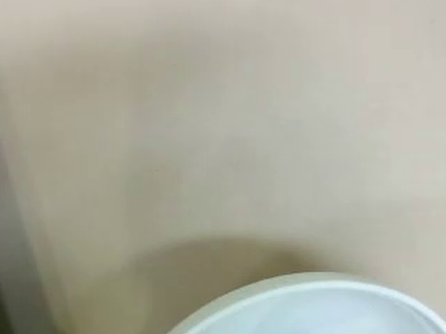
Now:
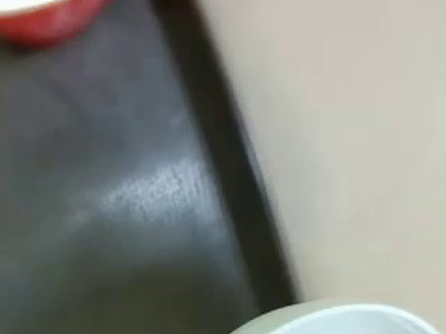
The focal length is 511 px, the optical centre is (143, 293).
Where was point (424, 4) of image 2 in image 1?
[410, 210]
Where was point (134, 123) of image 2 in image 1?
out of view
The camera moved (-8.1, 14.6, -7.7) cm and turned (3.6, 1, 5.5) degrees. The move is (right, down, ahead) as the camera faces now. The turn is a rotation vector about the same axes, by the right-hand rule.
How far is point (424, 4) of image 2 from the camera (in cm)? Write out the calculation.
Match in image 1: (410, 210)
Lens distortion: too large to triangulate
Depth by eye ≈ 23.9 cm
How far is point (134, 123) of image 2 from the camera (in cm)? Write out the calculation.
Match in image 1: out of view, so can't triangulate
Depth by eye ≈ 24.2 cm
